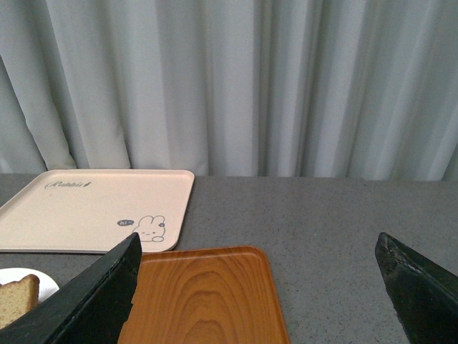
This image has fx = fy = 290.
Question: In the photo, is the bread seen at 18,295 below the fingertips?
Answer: yes

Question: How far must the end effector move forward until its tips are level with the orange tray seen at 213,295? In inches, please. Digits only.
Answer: 7.5

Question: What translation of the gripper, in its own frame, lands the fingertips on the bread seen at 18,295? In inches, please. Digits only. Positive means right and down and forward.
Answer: (-10.4, 8.9, 5.8)

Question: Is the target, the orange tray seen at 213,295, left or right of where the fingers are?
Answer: left

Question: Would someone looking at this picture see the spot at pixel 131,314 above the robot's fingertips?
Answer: no

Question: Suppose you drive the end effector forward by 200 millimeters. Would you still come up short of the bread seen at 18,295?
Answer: no

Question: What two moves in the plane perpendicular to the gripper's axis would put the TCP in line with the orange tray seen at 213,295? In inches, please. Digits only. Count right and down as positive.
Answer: (-1.2, 11.1)

